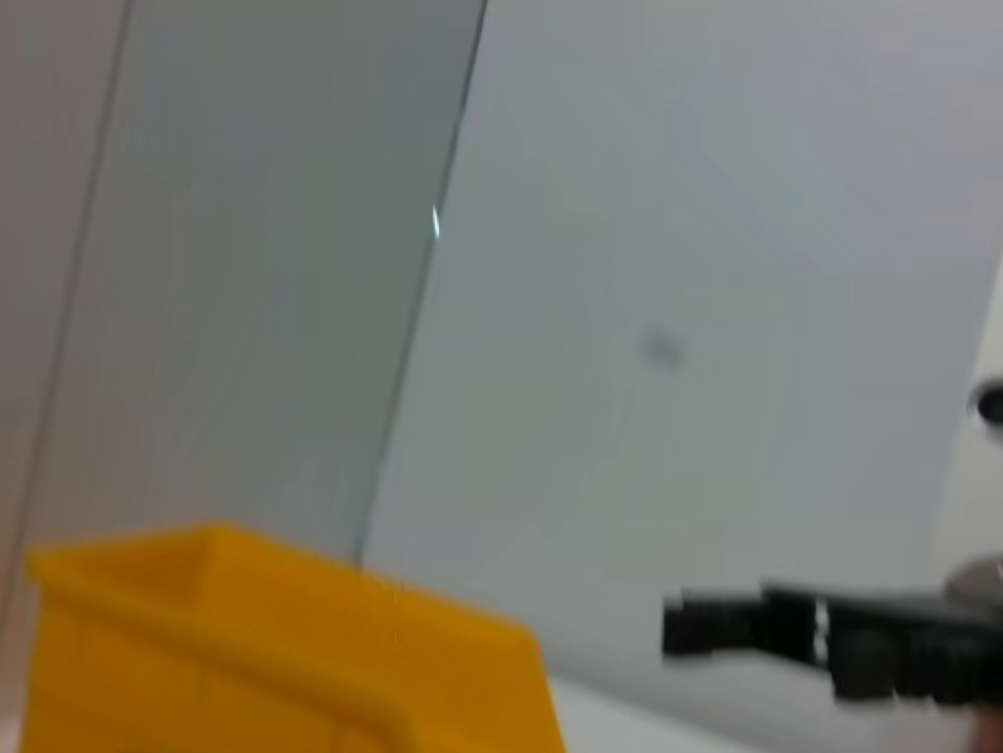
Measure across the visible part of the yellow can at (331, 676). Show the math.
Real size ~ 22.8 cm
Endpoints: (27, 676), (545, 676)
Apparent size = 545 - 27 = 518 px
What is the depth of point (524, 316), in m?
0.93
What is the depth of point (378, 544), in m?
0.97
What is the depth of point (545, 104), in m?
0.92
